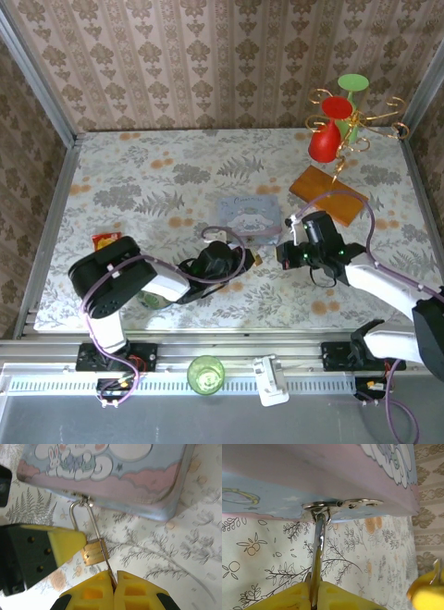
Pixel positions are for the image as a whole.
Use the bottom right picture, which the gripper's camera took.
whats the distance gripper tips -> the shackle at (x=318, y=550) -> Roughly 3.0 centimeters
